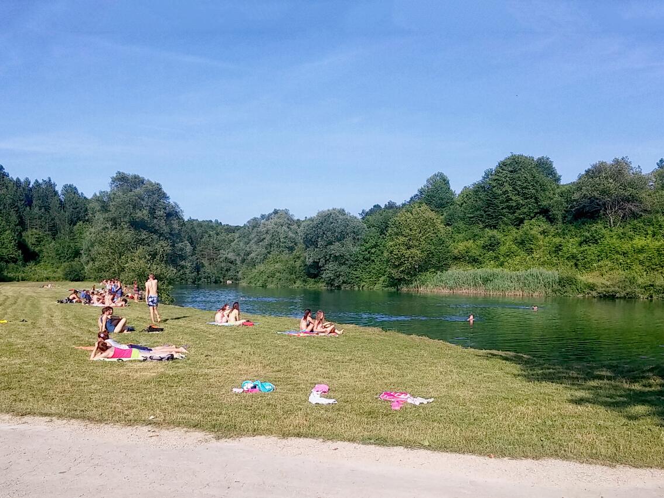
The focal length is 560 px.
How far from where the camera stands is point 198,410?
973cm

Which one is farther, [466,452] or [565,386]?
[565,386]

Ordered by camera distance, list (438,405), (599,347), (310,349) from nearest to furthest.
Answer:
1. (438,405)
2. (310,349)
3. (599,347)

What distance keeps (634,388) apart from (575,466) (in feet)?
21.7

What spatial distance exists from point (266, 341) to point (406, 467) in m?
12.3

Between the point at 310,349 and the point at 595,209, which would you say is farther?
the point at 595,209

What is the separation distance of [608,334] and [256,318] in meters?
18.4

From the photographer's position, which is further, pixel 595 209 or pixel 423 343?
pixel 595 209

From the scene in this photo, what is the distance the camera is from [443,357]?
1715cm

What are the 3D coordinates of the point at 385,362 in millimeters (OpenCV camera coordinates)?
(1487, 3170, 15696)

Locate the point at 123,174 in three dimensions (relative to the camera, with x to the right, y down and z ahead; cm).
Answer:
(-2748, -978, 7384)

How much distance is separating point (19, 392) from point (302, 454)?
21.0 feet

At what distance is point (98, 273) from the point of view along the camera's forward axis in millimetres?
48817

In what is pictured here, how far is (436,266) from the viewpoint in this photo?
7910 cm

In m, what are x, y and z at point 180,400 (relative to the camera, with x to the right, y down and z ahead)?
(-2.83, 2.82, 10.43)

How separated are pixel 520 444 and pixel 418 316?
104ft

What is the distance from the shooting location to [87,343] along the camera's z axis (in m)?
17.1

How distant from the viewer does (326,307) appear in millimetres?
48496

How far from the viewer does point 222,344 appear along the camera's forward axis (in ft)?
59.0

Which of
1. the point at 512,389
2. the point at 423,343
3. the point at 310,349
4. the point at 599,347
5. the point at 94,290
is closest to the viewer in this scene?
the point at 512,389

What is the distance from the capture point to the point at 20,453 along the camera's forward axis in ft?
24.6

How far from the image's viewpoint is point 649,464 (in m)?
7.51

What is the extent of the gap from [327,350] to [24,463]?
1133 centimetres
